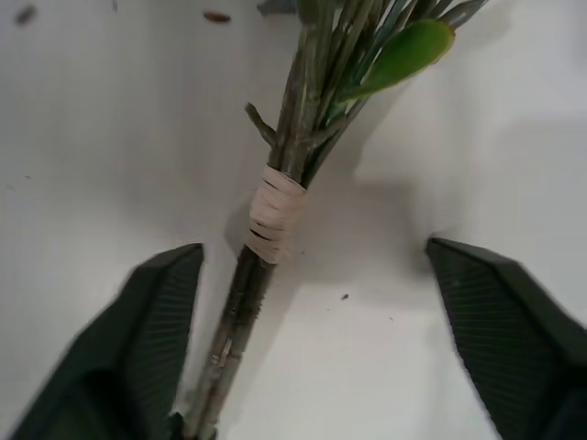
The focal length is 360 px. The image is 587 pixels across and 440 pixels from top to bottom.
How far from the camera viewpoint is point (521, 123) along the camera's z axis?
0.328 ft

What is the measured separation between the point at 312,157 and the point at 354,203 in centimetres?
2.5

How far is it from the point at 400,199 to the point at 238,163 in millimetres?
49

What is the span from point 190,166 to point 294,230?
0.037 meters

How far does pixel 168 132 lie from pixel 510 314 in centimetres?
9.9

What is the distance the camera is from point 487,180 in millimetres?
104

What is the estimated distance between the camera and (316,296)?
0.381ft

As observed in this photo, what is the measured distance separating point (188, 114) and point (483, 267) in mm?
88

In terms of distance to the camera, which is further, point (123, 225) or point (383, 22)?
point (123, 225)

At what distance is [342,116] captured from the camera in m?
0.085

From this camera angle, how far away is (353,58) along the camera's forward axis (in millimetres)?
82

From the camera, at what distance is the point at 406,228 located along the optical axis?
0.358ft

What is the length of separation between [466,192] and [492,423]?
0.196ft

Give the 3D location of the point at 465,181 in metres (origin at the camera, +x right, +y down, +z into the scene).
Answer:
(0.051, -0.011, 0.105)

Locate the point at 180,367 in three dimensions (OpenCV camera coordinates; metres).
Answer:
(-0.024, 0.033, 0.081)

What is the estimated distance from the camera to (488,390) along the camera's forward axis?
2.98 inches

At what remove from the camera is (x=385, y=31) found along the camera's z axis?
82 mm

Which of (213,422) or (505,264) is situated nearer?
(505,264)

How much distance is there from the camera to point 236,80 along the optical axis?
0.342 feet

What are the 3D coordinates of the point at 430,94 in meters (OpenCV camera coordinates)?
(0.040, -0.035, 0.101)
